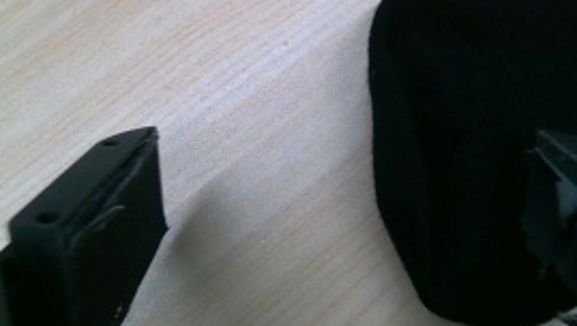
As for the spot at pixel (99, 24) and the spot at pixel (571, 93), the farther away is the spot at pixel (99, 24).
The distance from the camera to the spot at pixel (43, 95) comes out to 13 cm.
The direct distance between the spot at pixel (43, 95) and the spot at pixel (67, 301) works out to 8 cm.
